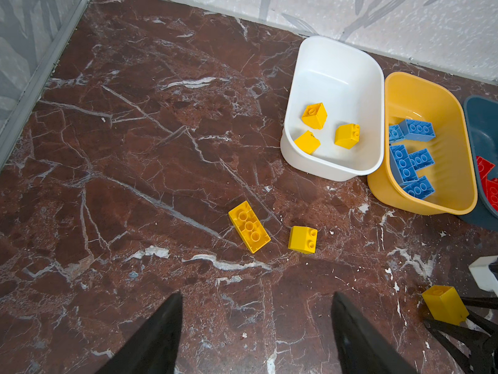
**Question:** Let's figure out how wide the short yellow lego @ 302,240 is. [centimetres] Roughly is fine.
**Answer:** approximately 4 centimetres

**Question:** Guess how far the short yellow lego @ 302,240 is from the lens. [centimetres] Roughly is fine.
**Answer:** approximately 30 centimetres

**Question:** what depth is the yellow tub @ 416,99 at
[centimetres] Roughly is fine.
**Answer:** approximately 43 centimetres

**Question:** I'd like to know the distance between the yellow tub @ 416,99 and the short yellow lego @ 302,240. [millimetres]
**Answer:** approximately 378 millimetres

